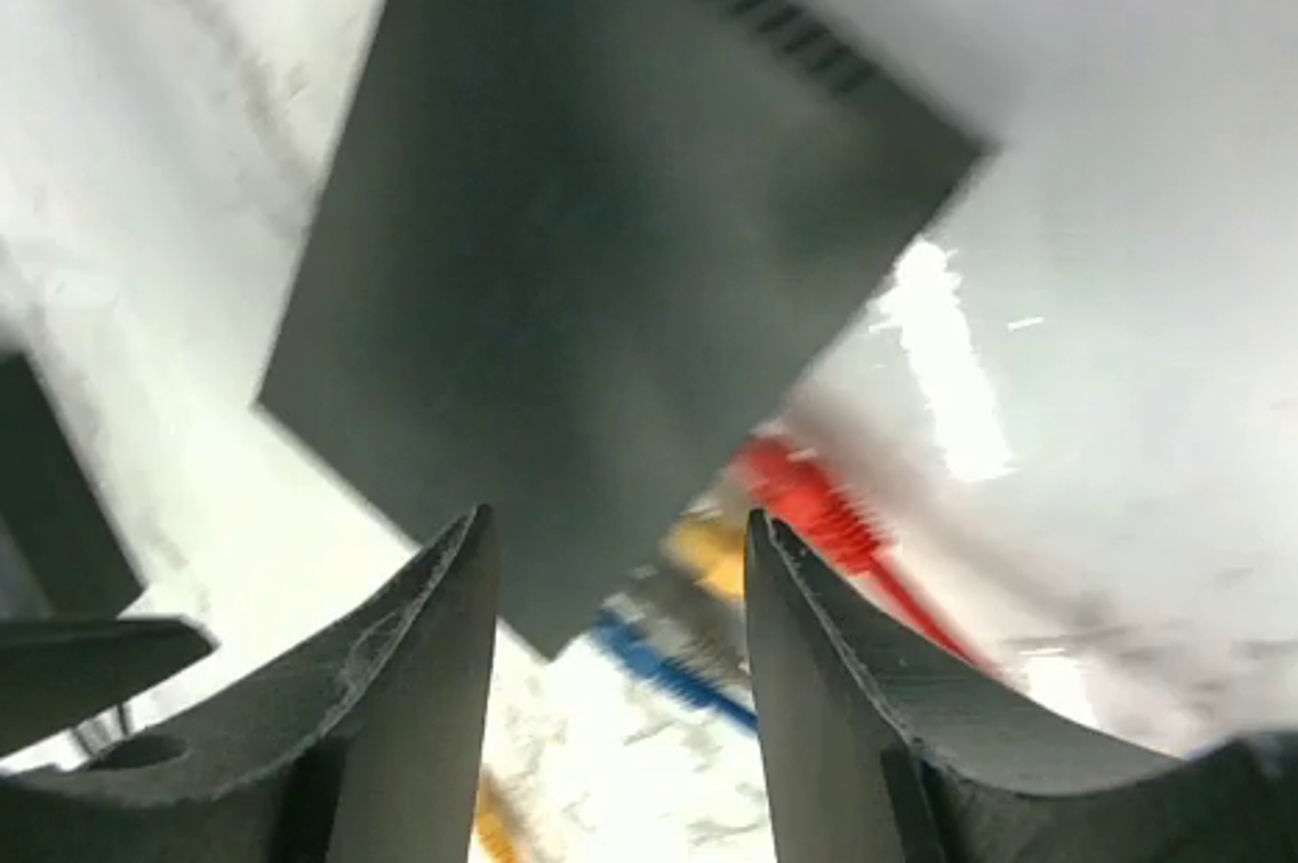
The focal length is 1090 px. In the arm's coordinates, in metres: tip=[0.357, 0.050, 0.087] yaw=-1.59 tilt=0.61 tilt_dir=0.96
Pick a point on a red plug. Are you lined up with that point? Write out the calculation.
Red plug: pixel (786, 480)
Where the gripper would land if it went straight down: (772, 373)
Error right in the picture ≈ 0.001 m
Error up in the picture ≈ -0.029 m
Picture right, in the arm's axes = (cos(yaw), sin(yaw)) = (cos(-1.59), sin(-1.59)) = (-0.019, -1.000)
Picture up, in the arm's axes = (-sin(yaw), cos(yaw)) = (1.000, -0.019)
Move = error right · picture right + error up · picture up = 0.001 · (-0.019, -1.000) + (-0.029) · (1.000, -0.019) = (-0.029, 0.000) m
Target = tip + move = (0.357, 0.050) + (-0.029, 0.000) = (0.328, 0.050) m
Length of the move = √((-0.029)² + 0.000²) = 0.029 m
Lined up (within 0.02 m)? 0.029 ≥ 0.02, so no
